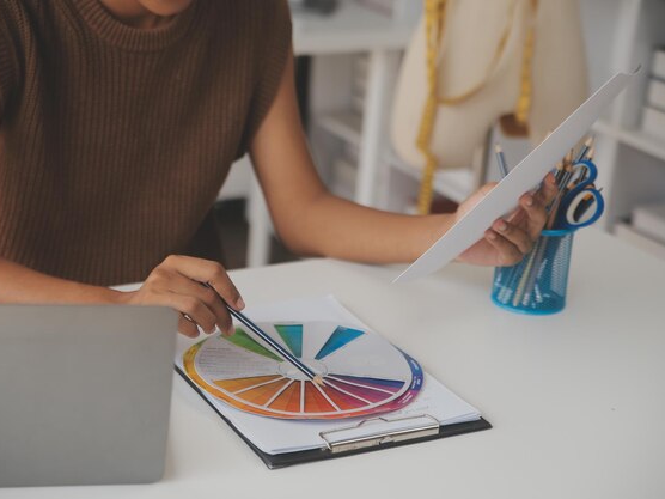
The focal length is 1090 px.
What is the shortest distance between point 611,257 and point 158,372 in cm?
80

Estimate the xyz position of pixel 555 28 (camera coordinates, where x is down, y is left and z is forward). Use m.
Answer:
(-0.42, -0.42, 2.06)

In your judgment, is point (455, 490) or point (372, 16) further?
point (372, 16)

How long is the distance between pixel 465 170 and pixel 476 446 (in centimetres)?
190

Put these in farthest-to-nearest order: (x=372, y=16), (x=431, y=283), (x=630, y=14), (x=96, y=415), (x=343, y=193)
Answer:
1. (x=343, y=193)
2. (x=372, y=16)
3. (x=630, y=14)
4. (x=431, y=283)
5. (x=96, y=415)

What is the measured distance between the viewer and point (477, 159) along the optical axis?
229 cm

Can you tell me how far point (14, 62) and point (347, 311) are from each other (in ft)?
1.58

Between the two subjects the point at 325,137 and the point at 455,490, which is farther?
the point at 325,137

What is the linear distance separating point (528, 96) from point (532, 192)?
36.0 inches

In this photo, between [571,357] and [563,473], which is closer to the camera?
[563,473]

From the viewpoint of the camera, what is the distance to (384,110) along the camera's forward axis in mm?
2833

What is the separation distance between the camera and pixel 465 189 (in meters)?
2.80

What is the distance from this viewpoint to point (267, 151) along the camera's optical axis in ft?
5.04

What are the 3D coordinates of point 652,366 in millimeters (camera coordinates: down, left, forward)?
(125, -340, 1162)

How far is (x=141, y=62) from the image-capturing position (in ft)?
4.57

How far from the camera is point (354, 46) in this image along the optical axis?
264cm

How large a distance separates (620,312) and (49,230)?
2.38ft

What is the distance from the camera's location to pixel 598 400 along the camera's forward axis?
1.08 m

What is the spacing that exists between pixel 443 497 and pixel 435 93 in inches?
51.0

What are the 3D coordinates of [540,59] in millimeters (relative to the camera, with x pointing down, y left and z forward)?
(-361, -394, 2072)

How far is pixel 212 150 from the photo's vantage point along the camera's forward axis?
59.5 inches

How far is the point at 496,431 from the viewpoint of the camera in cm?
100

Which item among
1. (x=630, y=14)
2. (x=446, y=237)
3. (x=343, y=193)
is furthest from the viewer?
(x=343, y=193)
